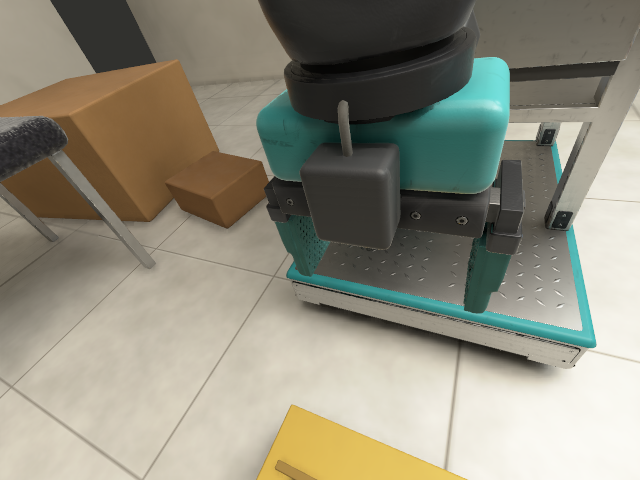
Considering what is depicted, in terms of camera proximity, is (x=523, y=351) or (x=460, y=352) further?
(x=460, y=352)

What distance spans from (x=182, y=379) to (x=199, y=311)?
18.5 centimetres

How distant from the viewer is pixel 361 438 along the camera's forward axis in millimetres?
430

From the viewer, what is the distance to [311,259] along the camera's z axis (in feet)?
0.66

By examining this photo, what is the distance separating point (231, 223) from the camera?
107.7 cm

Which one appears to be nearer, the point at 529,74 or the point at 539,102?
the point at 529,74

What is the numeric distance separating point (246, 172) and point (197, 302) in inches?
18.85

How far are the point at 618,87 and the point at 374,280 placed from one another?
47.6 centimetres

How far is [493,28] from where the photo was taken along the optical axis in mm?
393

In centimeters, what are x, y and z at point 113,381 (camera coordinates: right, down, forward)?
(-49.4, 33.9, 71.9)

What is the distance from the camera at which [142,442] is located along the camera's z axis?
0.61 m

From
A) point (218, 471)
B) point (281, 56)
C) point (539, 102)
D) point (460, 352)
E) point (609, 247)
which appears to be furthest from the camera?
point (281, 56)

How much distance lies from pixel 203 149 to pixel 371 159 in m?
1.55

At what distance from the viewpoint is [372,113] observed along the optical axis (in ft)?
0.31

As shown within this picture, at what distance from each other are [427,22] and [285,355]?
690 mm

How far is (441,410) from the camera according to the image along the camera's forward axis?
1.799 ft

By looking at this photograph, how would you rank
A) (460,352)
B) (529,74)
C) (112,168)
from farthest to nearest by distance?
(112,168)
(460,352)
(529,74)

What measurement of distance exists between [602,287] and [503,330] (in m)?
0.34

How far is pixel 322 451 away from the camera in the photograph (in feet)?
1.40

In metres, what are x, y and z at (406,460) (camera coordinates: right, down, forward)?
(0.116, 0.295, 0.402)

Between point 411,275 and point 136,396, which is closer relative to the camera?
point 411,275

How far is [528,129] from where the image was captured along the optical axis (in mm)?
1180

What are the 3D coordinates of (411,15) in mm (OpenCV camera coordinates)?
(25, -62, 83)
